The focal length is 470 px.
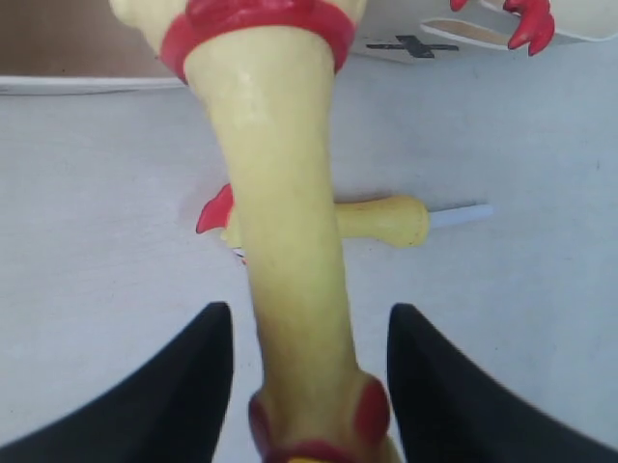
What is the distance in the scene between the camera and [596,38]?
0.802 ft

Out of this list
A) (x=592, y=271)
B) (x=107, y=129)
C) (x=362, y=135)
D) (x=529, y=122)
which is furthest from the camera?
(x=592, y=271)

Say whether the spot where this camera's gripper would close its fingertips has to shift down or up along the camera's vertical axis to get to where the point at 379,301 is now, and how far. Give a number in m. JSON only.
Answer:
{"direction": "down", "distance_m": 0.042}

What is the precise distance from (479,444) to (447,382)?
0.018m

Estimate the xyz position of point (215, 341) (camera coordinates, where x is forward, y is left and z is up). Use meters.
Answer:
(0.099, 0.019, -0.028)

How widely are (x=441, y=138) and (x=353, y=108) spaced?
92 millimetres

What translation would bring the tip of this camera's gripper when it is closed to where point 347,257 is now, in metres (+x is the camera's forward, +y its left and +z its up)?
(0.239, -0.028, -0.004)

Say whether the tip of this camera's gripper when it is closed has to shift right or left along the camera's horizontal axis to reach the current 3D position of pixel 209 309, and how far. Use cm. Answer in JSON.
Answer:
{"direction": "left", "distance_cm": 2.5}

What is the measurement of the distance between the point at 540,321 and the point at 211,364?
478mm

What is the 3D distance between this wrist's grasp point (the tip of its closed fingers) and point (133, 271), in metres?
0.192

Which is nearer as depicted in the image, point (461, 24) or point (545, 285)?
point (461, 24)

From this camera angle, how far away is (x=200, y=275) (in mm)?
302

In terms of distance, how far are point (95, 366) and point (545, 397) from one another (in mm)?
454

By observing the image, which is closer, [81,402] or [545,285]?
[81,402]

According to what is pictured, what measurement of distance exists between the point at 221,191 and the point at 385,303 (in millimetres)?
174

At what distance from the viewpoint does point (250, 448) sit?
334 millimetres

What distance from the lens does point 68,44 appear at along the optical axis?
249mm

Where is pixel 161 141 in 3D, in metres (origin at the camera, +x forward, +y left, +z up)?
(0.281, 0.086, 0.040)

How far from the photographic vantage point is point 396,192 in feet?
1.238

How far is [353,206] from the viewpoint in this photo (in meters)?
0.332

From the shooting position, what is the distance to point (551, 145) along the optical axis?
0.471 metres

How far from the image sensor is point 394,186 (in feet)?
1.232

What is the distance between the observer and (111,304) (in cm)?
27.6

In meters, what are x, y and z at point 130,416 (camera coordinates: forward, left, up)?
(0.070, 0.026, -0.030)

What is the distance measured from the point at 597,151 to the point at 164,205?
1.503 feet

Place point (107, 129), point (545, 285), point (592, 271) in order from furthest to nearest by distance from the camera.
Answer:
point (592, 271) → point (545, 285) → point (107, 129)

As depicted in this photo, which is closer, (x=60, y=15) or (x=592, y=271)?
(x=60, y=15)
